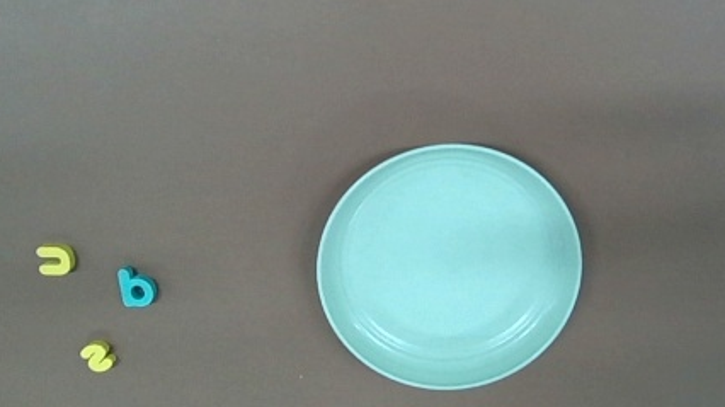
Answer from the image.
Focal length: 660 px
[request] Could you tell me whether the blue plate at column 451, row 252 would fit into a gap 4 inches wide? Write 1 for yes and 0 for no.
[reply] 0
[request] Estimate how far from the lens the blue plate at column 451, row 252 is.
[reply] Along the camera's viewing axis, the blue plate at column 451, row 252 is 512 millimetres out.
